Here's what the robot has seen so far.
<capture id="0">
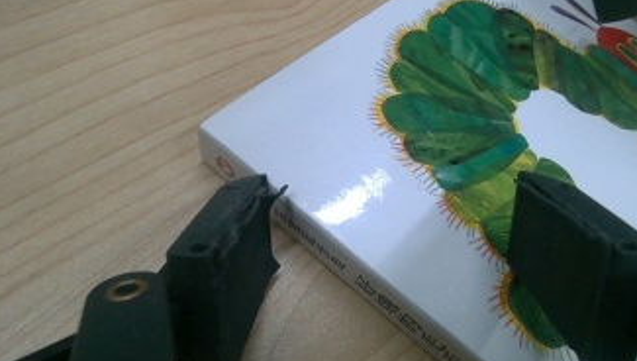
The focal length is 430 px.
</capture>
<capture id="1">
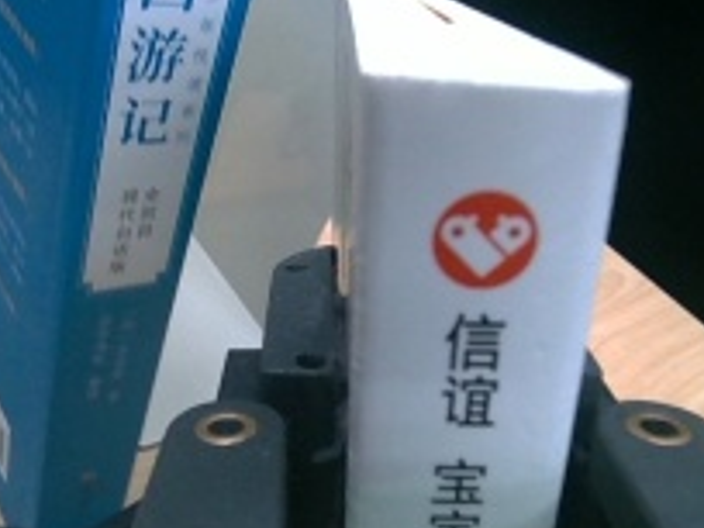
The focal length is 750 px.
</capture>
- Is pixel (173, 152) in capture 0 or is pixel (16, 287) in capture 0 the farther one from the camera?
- Pixel (173, 152) in capture 0.
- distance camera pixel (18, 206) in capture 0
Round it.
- Approx. 4 inches.
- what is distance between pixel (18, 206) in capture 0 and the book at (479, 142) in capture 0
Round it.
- Approx. 4 inches.
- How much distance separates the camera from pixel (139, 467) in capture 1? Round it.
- Approx. 10 inches.
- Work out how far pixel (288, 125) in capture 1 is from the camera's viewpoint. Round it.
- Approx. 12 inches.
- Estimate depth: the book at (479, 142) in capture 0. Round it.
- Approx. 4 inches.
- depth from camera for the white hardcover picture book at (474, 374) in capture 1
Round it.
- Approx. 3 inches.
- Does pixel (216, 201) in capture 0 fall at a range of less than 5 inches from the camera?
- Yep.
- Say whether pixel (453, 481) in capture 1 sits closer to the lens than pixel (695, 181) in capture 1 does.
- Yep.
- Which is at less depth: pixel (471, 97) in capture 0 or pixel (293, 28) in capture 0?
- Pixel (471, 97) in capture 0.
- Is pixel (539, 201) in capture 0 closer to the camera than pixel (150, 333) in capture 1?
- Yep.
